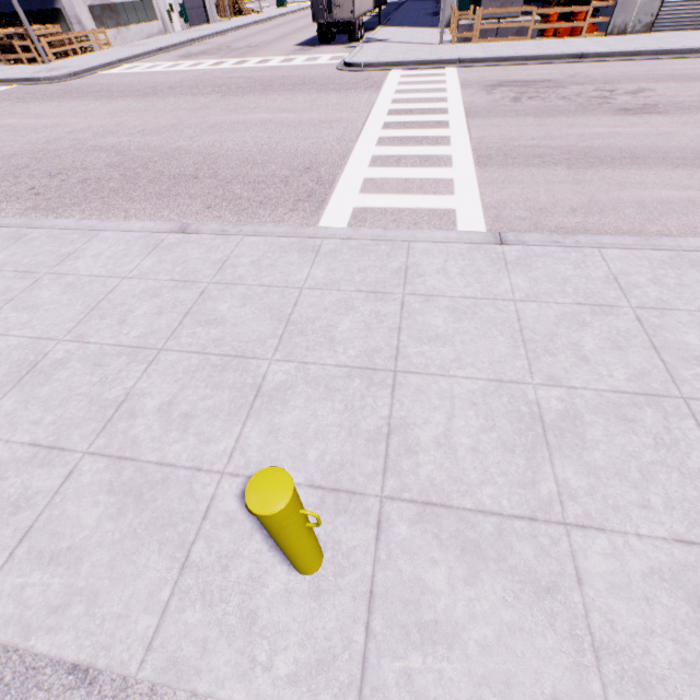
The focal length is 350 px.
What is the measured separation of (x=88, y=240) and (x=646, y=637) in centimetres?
793

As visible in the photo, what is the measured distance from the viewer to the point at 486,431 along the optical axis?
2.99 meters

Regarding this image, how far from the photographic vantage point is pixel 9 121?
13156 millimetres

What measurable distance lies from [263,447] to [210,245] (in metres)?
3.73

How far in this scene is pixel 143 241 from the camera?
564 cm

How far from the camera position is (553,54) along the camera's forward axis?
14828mm

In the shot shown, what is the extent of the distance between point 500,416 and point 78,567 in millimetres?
3424

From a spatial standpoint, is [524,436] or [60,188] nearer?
[524,436]

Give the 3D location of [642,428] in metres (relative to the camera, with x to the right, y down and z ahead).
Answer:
(2.45, 0.65, 2.93)

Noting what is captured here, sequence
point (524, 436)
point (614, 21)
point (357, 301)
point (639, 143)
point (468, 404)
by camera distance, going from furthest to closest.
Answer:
point (614, 21), point (639, 143), point (357, 301), point (468, 404), point (524, 436)

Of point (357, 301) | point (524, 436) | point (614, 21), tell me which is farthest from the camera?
point (614, 21)

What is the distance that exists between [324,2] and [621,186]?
23453mm

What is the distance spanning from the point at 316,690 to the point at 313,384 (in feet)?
7.11

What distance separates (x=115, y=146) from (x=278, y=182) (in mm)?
6310

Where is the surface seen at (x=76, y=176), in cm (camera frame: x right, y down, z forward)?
(-678, -429, 866)

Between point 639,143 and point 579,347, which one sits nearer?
point 579,347

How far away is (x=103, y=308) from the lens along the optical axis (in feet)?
14.7

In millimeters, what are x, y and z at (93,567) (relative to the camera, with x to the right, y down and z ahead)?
(-1795, 1519, 2449)

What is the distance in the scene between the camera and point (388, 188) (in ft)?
23.4

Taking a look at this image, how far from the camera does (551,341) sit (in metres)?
3.65

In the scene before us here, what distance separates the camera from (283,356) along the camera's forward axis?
373 cm

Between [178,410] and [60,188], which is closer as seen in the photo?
[178,410]

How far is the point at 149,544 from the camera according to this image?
8.30 ft
